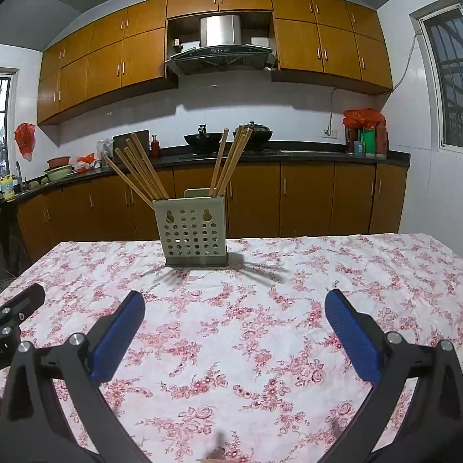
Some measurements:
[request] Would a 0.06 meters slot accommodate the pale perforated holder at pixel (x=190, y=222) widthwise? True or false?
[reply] false
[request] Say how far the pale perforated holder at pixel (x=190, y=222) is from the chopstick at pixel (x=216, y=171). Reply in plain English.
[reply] From the pale perforated holder at pixel (x=190, y=222) to the chopstick at pixel (x=216, y=171) it is 11 centimeters.
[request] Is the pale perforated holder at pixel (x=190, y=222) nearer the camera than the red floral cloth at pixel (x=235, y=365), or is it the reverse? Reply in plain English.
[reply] Between the pale perforated holder at pixel (x=190, y=222) and the red floral cloth at pixel (x=235, y=365), the lens is nearest to the red floral cloth.
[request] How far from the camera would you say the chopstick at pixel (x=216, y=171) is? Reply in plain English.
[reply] The chopstick at pixel (x=216, y=171) appears at a camera distance of 34 centimeters.
